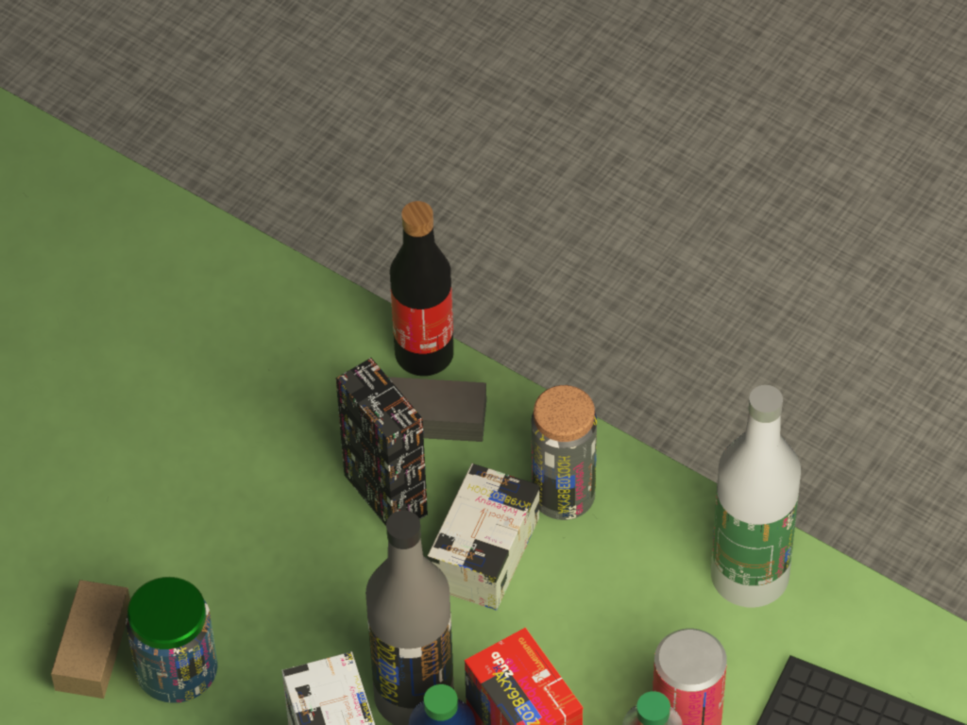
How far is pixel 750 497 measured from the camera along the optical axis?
3205 millimetres

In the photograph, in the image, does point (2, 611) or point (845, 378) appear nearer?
point (2, 611)

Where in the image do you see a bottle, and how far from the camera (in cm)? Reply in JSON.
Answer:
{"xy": [408, 623], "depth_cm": 313.3}

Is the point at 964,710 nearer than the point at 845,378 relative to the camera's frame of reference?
Yes

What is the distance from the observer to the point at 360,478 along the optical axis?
3.409m

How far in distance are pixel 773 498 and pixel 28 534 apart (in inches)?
29.24

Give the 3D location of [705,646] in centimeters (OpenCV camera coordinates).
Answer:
(20.3, 25.9, 319.5)

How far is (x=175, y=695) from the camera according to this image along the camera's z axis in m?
3.290

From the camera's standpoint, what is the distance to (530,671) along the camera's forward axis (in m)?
3.126

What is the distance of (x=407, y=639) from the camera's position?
10.341ft

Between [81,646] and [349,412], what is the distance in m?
0.336

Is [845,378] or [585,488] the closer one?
[585,488]

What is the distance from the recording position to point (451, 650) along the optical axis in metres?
3.236

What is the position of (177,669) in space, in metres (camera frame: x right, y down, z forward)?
(-0.285, 0.286, 3.252)

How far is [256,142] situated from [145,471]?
4.233 feet

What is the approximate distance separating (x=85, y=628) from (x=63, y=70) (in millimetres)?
1594

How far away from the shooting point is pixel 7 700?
331.3 cm

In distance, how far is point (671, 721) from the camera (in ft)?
10.384
